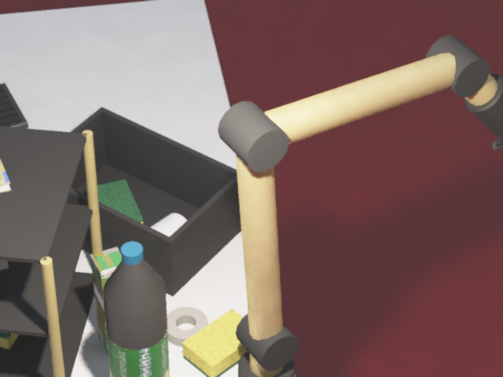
farther object (the bottle at x=136, y=317 | the spot at pixel x=489, y=10):
The spot at pixel x=489, y=10.
the spot at pixel x=361, y=93 camera range:
220 centimetres.
lens-to-sponge at x=215, y=345 distance:
245 centimetres.
the spot at pixel x=100, y=136 distance from viewpoint:
277 centimetres.
